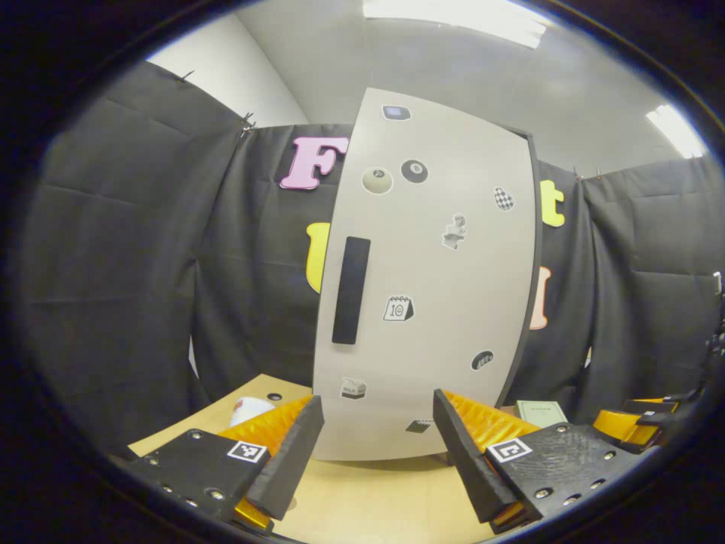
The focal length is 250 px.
### Less than 40 cm from the camera: is that where point (530, 332) is?
no

### Estimate depth: point (174, 247). (Unit: cm)
76.9 cm

### For this image, determine the depth of point (328, 125). (Unit: cm)
96.6 cm

### Give an estimate of the distance between point (318, 115) and point (174, 247). (Unit: cm)
271.9 cm

